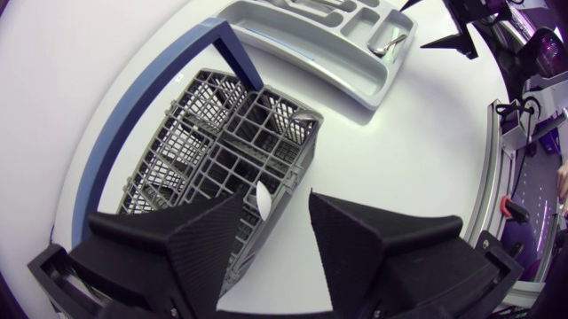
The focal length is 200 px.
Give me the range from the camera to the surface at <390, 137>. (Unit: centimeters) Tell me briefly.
Maybe 26.7 centimetres.
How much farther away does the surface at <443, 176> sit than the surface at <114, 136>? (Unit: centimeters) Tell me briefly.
15.9 centimetres more distance.
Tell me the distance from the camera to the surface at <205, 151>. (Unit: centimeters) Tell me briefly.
Looks like 16.9 centimetres.
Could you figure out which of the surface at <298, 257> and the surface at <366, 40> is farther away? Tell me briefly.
Looks like the surface at <366, 40>.
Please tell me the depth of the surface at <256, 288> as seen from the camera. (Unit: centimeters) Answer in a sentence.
It's roughly 22.9 centimetres from the lens.
